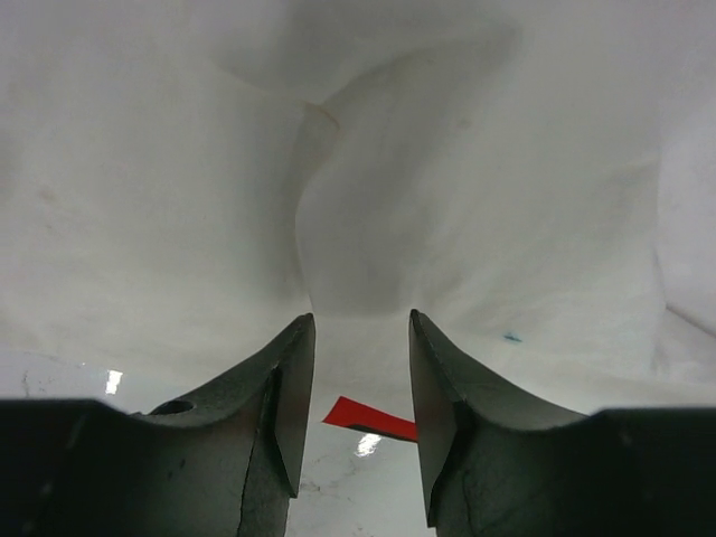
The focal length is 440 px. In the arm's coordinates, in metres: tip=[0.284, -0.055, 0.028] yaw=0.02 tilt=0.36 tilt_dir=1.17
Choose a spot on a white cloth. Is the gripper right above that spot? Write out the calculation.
White cloth: pixel (225, 168)
Where the gripper would land: (351, 292)
Gap right in the image: about -0.038 m
Gap up in the image: about 0.051 m
Image right, in the arm's axes = (cos(yaw), sin(yaw)) = (cos(0.02), sin(0.02)) = (1.000, 0.020)
Image up, in the arm's axes = (-sin(yaw), cos(yaw)) = (-0.020, 1.000)
Move = gap right * image right + gap up * image up = -0.038 * (1.000, 0.020) + 0.051 * (-0.020, 1.000) = (-0.039, 0.050) m
Target = tip + move = (0.284, -0.055) + (-0.039, 0.050) = (0.245, -0.005) m
Length of the move = sqrt((-0.039)^2 + 0.050^2) = 0.063 m
Lined up (within 0.02 m)? 0.063 >= 0.02, so no
